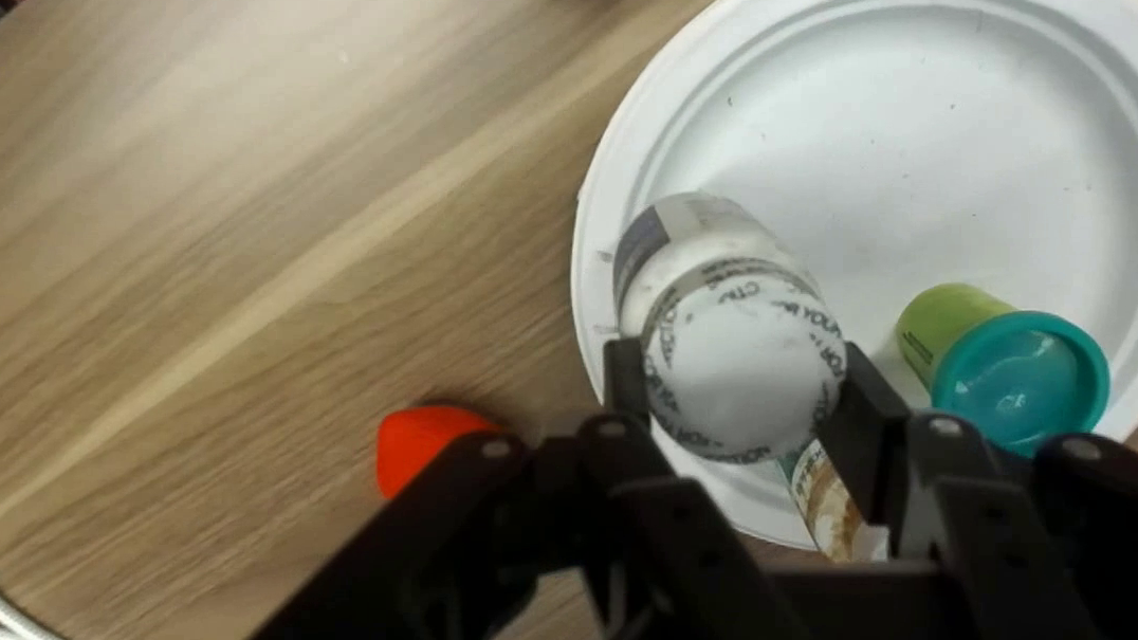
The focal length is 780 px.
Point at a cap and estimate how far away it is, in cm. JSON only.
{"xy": [744, 362], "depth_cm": 15.0}
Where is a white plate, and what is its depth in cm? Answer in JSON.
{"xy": [937, 143], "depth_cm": 26.5}
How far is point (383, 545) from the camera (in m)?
0.10
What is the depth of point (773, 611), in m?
0.08
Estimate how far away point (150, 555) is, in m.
0.32
